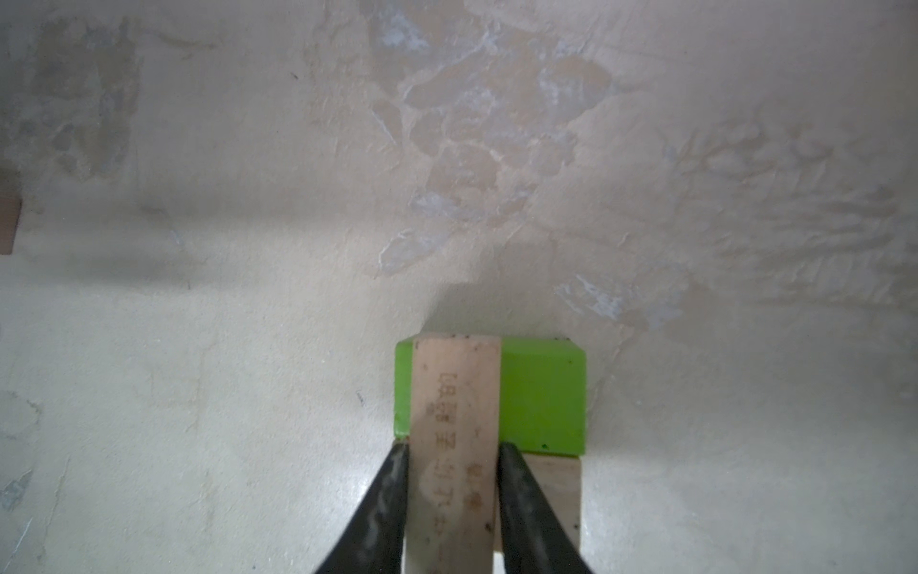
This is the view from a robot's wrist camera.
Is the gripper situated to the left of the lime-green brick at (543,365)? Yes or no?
yes
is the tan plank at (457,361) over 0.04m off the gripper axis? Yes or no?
no
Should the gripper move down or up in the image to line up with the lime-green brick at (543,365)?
up
